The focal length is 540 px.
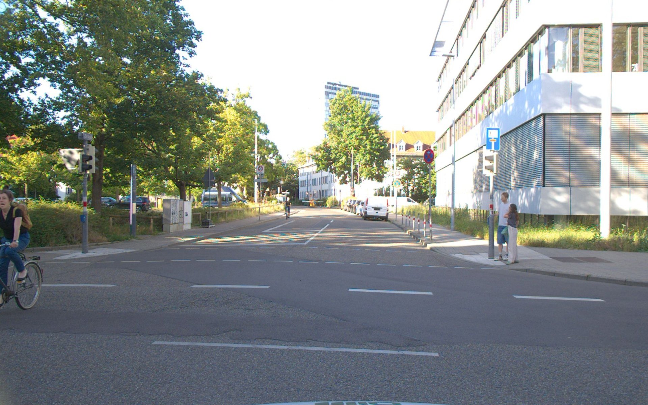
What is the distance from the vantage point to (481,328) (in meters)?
6.84

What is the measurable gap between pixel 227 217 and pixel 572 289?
29.2m

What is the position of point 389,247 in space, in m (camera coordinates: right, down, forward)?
(2.15, 1.62, 19.32)

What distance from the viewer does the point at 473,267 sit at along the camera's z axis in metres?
13.6

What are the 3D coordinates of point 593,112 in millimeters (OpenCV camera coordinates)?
(11625, -3628, 23966)

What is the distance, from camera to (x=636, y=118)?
23.8m

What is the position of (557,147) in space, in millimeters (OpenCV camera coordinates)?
(10081, -2167, 24128)

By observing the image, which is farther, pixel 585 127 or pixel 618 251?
pixel 585 127

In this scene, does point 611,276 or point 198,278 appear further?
point 611,276

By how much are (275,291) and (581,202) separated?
1888 cm

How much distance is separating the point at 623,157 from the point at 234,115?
26861mm

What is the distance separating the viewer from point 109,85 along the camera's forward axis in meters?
20.8

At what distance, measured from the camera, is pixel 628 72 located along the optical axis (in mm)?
23717

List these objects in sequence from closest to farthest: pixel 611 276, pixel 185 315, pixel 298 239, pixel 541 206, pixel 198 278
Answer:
1. pixel 185 315
2. pixel 198 278
3. pixel 611 276
4. pixel 298 239
5. pixel 541 206

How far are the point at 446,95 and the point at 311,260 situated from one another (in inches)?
1949

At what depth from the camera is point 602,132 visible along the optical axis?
20145mm

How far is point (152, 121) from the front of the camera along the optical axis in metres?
27.9

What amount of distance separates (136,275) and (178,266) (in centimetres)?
158

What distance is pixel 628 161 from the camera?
23.8 m

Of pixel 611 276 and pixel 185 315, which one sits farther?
pixel 611 276

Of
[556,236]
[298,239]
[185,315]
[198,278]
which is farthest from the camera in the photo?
[298,239]

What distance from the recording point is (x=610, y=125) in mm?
23952

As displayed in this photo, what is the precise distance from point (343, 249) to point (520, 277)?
22.9ft
